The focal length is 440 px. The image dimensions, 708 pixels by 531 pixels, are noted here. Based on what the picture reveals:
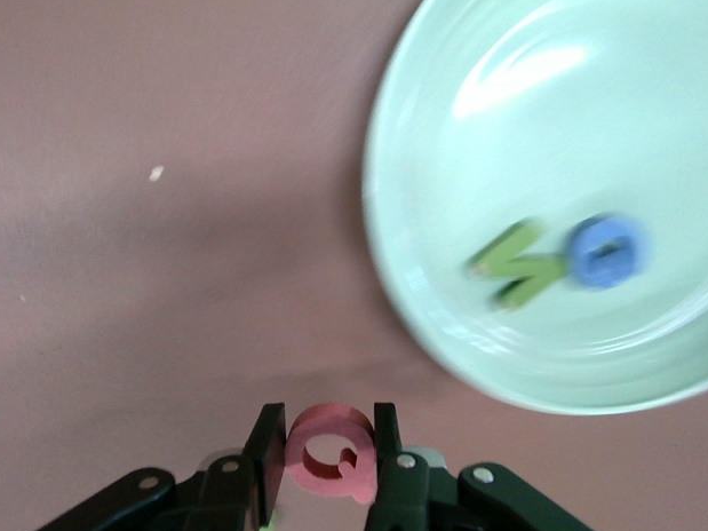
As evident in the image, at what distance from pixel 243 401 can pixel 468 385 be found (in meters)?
0.107

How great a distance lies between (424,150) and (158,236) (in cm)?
11.6

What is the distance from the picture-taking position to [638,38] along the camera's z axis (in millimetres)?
171

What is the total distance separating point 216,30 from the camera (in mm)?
167

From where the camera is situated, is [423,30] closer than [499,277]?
Yes

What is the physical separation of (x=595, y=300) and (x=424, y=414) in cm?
9.5

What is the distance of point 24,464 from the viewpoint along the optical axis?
0.213 m

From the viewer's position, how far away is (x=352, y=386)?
209 mm

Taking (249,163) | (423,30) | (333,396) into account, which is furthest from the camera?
(333,396)

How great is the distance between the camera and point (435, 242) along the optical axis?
18.6cm

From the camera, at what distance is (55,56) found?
16.7cm

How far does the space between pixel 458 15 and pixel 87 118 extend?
0.485 feet

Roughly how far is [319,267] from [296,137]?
0.180 ft

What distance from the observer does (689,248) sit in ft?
0.634

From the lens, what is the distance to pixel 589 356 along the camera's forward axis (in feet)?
0.654

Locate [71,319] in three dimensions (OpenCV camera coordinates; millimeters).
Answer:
(-125, 24, 195)

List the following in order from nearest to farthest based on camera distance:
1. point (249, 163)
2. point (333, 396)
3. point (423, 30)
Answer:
point (423, 30) < point (249, 163) < point (333, 396)

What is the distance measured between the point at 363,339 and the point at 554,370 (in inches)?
3.43

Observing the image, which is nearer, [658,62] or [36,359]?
[658,62]

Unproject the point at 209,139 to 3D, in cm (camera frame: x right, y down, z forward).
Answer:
(-5.8, -5.1, 17.7)

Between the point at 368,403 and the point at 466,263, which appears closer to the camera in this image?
the point at 466,263

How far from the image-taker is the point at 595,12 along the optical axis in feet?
0.548

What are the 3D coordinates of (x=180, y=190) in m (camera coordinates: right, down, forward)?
(-0.072, -0.031, 0.182)
